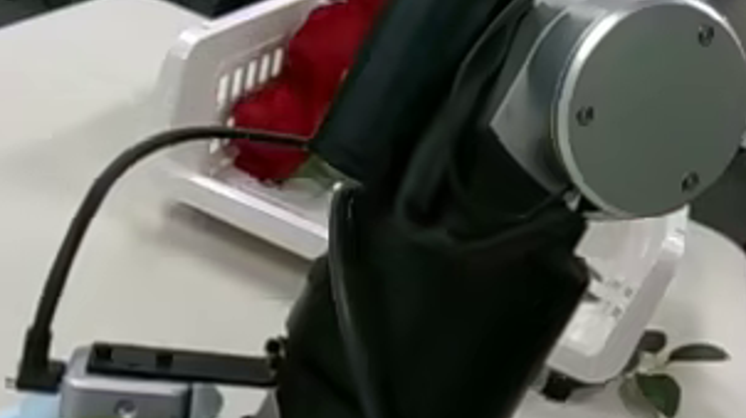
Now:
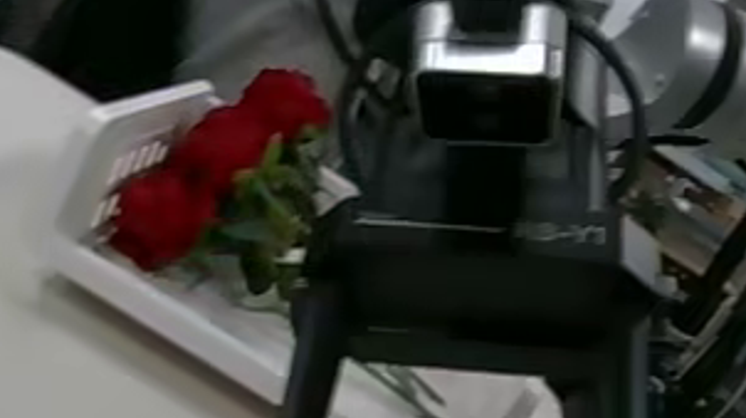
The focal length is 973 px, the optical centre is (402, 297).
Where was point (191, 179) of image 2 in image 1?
[303, 86]
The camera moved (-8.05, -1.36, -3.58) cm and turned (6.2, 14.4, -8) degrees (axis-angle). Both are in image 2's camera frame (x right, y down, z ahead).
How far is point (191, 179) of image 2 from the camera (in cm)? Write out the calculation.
Match in image 1: (303, 86)
Lens distortion: small
With the camera's turn undone = (303, 86) rotated by (-6.2, -14.4, 8) degrees = (74, 156)
Disparity in x = 74 − 191 = -117 px
Pixels from centre = 74 − 402 = -328 px
Depth = (focal length × move right − pixels from centre × move ahead) / disparity = (973 × (-8.05) − (-328) × (-3.58)) / (-117) = (-7832.65 − 1174.24) / (-117) = -9006.89 / (-117) = 77.0 cm
